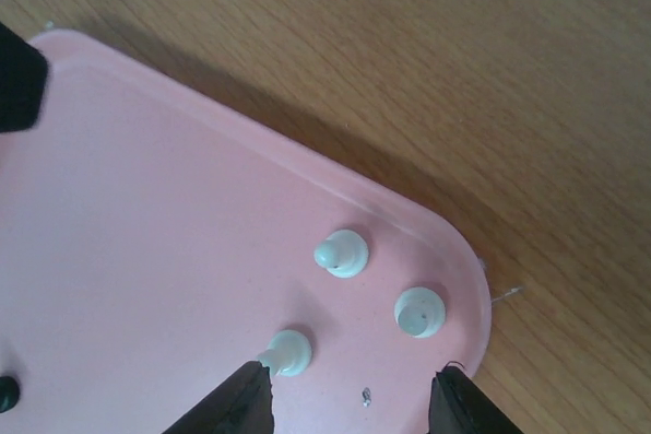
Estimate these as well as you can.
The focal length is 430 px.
- find the forward offset of the white pawn at pixel <341, 254> from the fingertips along the gripper's axis
Use a full sentence.
- The approach-axis offset between the TCP and the white pawn at pixel <341, 254> is 4.8 cm.
- For the fingers to point straight at the white pawn at pixel <341, 254>, how much horizontal and vertical travel is needed? Use a full sentence.
- The lateral and vertical move bringing the gripper in line with the white pawn at pixel <341, 254> is 0.5 cm to the left and 0.8 cm up.
- Give the vertical distance between the gripper's pointing direction and the pink tray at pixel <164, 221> in the hand-mounted camera view. Use a full sentence.
- In the gripper's frame, the pink tray sits relative to its pointing line, up or down, at 0.4 cm up.
